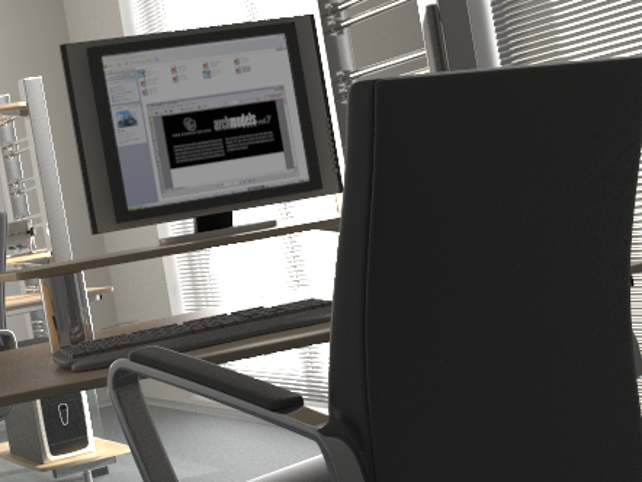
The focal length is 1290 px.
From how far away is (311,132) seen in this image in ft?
8.63

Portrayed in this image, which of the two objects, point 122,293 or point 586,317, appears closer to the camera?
point 586,317

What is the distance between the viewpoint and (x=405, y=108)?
130 cm

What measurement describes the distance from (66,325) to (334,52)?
971 millimetres

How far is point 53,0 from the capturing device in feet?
22.9

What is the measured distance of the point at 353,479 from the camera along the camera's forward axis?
135 centimetres

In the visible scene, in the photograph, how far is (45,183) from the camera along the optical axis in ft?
16.4

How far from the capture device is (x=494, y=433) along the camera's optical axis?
4.87ft

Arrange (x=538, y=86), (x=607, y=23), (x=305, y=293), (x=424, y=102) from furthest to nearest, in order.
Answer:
(x=607, y=23)
(x=305, y=293)
(x=538, y=86)
(x=424, y=102)

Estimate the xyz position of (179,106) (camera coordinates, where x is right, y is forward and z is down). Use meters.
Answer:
(-0.28, 2.56, -0.27)

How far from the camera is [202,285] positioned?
612 centimetres

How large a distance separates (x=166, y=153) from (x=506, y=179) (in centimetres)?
123

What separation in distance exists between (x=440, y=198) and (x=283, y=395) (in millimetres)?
277

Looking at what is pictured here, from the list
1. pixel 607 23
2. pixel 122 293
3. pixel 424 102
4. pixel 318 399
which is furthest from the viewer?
pixel 122 293

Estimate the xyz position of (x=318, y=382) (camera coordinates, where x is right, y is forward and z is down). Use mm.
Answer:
(-8, 5242, 574)

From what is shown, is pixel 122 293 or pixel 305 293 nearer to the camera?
pixel 305 293

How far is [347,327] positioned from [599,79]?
450 millimetres

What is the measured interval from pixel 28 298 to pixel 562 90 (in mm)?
3676

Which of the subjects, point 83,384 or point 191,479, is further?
point 191,479

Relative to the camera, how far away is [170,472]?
1623 millimetres

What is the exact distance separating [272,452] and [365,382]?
11.9 feet

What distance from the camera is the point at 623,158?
1.60m

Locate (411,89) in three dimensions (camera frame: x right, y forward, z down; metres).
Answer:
(0.09, 1.31, -0.15)
